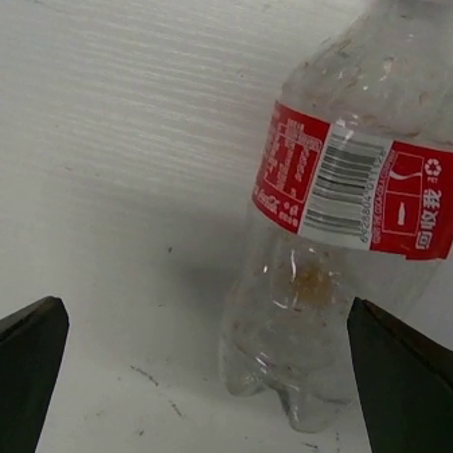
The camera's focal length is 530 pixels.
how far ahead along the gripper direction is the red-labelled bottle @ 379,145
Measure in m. 0.032m
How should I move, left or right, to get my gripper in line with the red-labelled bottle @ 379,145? right
